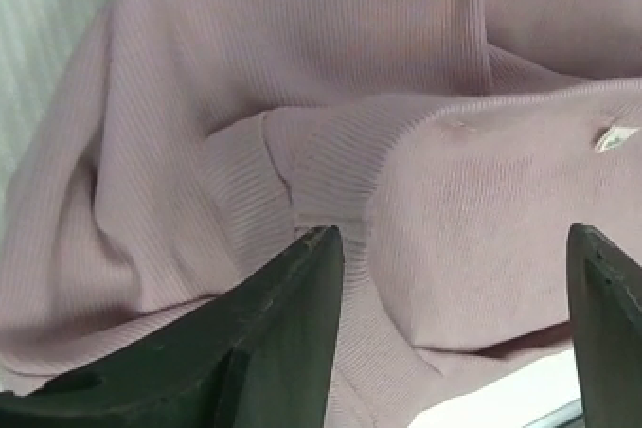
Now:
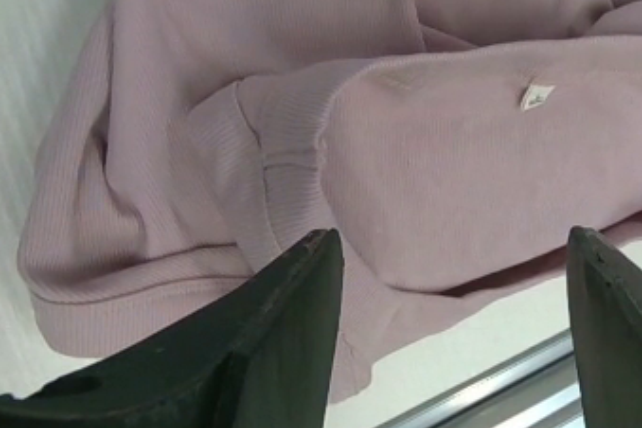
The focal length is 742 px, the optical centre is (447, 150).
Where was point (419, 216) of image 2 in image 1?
[466, 271]
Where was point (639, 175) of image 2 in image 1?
out of view
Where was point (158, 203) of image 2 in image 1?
[157, 250]
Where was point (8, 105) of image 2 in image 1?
out of view
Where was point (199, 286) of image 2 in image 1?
hidden
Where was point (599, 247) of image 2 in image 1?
on the gripper
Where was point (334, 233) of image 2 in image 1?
on the gripper
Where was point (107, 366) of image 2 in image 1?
on the gripper
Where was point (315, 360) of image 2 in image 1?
on the gripper
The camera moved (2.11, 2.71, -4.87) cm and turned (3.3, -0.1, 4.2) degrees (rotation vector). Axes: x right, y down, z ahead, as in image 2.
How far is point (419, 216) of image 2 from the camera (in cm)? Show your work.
In image 1: (466, 271)
Lens distortion: small
With the camera's turn undone = (466, 271) rotated by (-3.3, 0.1, -4.2) degrees = (478, 314)
Parallax in y = 314 - 216 = 98 px
Pixels from centre = 314 - 150 = 164 px
Depth = (focal length * move down - pixels from centre * move ahead) / parallax = (742 * 2.71 - 164 * (-4.87)) / 98 = (2010.82 - (-798.68)) / 98 = 2809.5 / 98 = 28.7 cm
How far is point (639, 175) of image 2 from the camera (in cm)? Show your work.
In image 1: out of view, so can't triangulate
Estimated depth: about 34.1 cm
